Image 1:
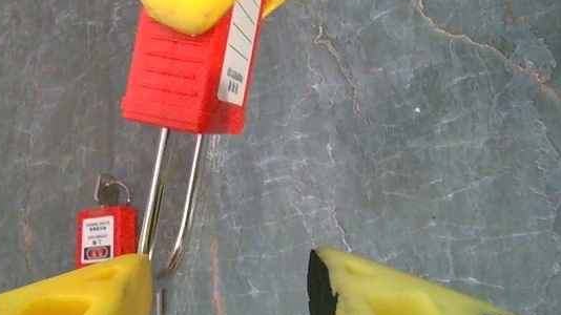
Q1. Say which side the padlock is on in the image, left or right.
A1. left

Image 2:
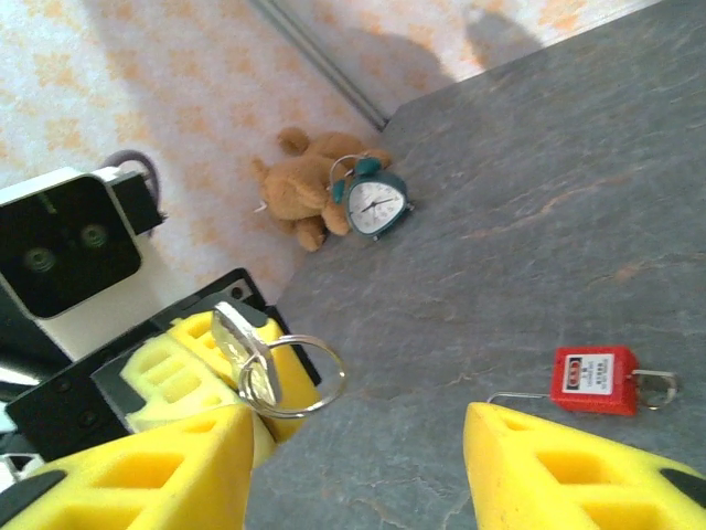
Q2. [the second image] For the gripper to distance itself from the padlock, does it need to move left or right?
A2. left

